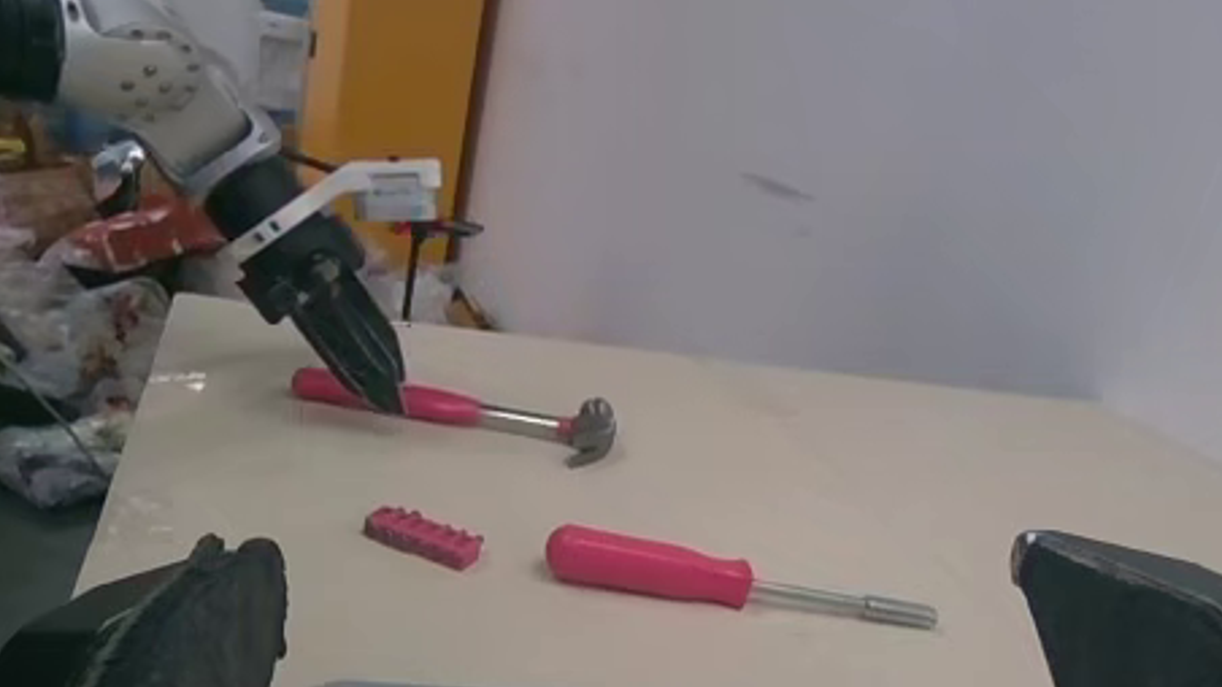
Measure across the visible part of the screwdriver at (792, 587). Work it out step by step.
True size ~ 17.0 cm
Endpoints: (546, 549), (933, 610)
Apparent size = sqrt((933 - 546)**2 + (610 - 549)**2) = 392 px
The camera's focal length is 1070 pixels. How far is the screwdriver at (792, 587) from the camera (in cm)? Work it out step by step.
Depth = focal length * true size / apparent size = 1070 * 17.0 / 392 = 46.4 cm
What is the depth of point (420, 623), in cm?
38.3
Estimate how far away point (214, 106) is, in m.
0.48
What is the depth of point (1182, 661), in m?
0.07
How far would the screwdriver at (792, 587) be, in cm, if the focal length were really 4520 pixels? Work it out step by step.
Depth = focal length * true size / apparent size = 4520 * 17.0 / 392 = 196.0 cm
